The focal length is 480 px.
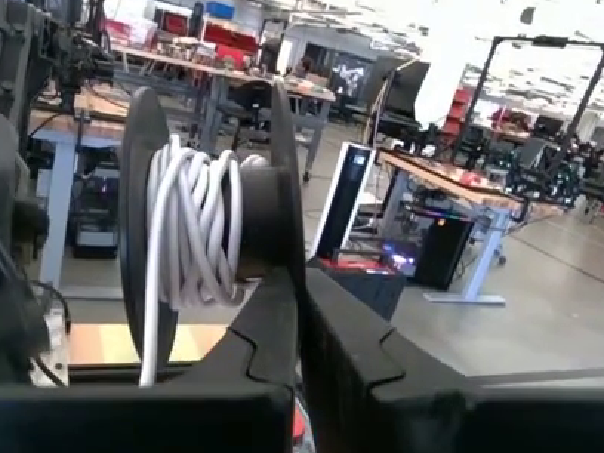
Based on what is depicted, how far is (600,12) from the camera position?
4.664m

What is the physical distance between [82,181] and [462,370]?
2.118 meters

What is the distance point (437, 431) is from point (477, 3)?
18.186ft

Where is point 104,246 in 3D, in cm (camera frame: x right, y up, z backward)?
(-109.6, -11.1, -252.9)

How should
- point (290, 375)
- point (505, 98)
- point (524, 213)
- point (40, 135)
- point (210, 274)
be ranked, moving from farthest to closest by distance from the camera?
1. point (505, 98)
2. point (524, 213)
3. point (40, 135)
4. point (210, 274)
5. point (290, 375)

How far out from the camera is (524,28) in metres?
4.816

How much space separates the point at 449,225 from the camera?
329.6cm

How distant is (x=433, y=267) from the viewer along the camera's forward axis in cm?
340.2

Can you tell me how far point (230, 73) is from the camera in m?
4.474

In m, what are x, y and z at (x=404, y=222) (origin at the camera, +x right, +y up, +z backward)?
(0.740, 0.031, -3.602)

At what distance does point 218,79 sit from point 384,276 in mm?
2973

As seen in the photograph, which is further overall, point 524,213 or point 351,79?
point 351,79

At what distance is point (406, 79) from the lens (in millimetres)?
3833

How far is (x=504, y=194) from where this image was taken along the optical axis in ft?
10.084

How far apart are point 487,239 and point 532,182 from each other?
0.447 metres

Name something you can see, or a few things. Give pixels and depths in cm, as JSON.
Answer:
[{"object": "coil", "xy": [200, 222], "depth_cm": 11.3}]

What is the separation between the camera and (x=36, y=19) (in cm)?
36.1

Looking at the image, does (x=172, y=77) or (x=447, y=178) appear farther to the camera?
(x=172, y=77)
